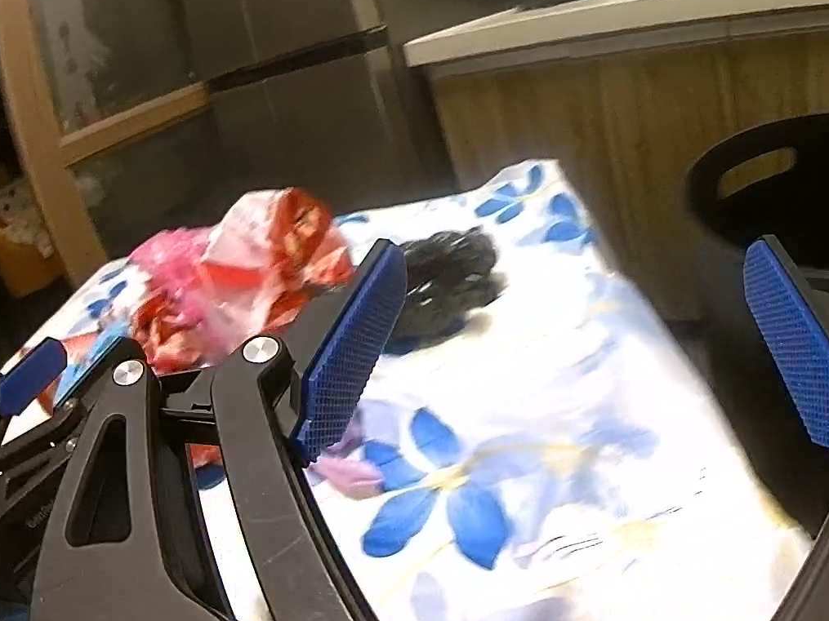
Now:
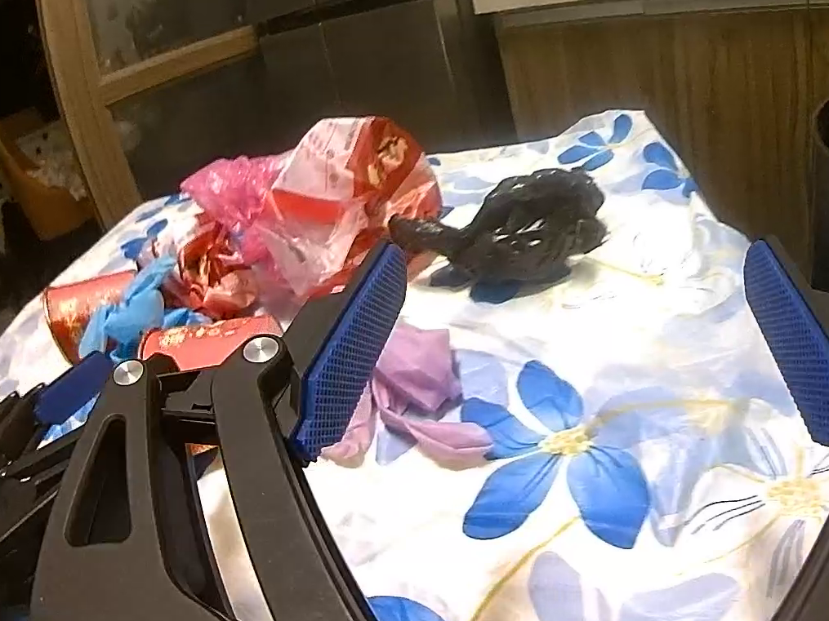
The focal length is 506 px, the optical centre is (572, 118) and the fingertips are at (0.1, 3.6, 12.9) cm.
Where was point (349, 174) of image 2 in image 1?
[269, 244]
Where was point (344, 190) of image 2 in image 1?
[264, 258]
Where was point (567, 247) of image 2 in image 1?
[457, 304]
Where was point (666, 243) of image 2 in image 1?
[558, 294]
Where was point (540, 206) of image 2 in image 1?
[425, 271]
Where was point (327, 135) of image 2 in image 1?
[249, 208]
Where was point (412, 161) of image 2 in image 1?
[324, 228]
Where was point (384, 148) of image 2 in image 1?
[300, 218]
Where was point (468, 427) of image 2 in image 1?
[365, 464]
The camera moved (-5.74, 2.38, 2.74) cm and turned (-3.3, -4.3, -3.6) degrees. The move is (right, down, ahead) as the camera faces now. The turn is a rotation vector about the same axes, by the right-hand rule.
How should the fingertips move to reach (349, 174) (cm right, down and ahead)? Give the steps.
In image 1: (269, 244)
Lens distortion: too large to triangulate
Depth ≈ 30.4 cm
Right of the camera ≈ -14.4 cm
Down from the camera ≈ 3.6 cm
From the fingertips = (right, down, depth) - fingertips = (-14.4, 3.6, 30.4) - (0.1, 3.6, 12.9) = (-14.5, 0.0, 17.5) cm
Between the fingers? no
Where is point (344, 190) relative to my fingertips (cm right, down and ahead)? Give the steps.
In image 1: (264, 258)
Lens distortion: too large to triangulate
Depth ≈ 29.8 cm
Right of the camera ≈ -14.6 cm
Down from the camera ≈ 4.6 cm
From the fingertips = (right, down, depth) - fingertips = (-14.6, 4.6, 29.8) - (0.1, 3.6, 12.9) = (-14.7, 1.0, 16.9) cm
Between the fingers? no
